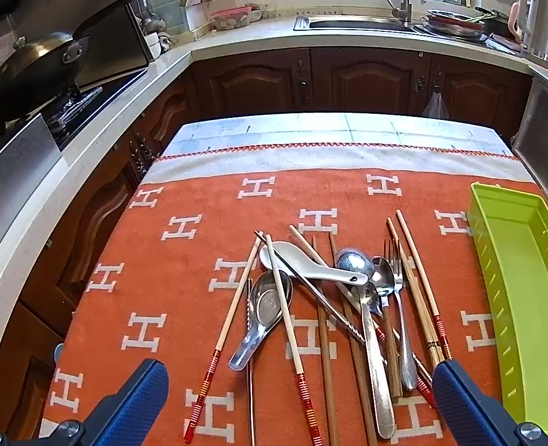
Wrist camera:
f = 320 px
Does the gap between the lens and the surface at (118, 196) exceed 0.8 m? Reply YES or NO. NO
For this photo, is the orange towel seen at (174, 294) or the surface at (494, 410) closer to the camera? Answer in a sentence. The orange towel seen at (174, 294) and the surface at (494, 410) differ in depth, and the closer of them is the surface at (494, 410).
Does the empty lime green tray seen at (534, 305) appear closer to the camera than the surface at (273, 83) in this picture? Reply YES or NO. YES
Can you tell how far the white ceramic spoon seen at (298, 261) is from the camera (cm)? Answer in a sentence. The range from the camera to the white ceramic spoon seen at (298, 261) is 32.1 cm.
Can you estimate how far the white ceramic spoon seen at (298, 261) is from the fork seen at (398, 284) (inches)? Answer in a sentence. A string stretched from the fork seen at (398, 284) to the white ceramic spoon seen at (298, 261) would measure 4.1 in.
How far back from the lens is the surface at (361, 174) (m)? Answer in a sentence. The surface at (361, 174) has a depth from the camera of 0.436 m.
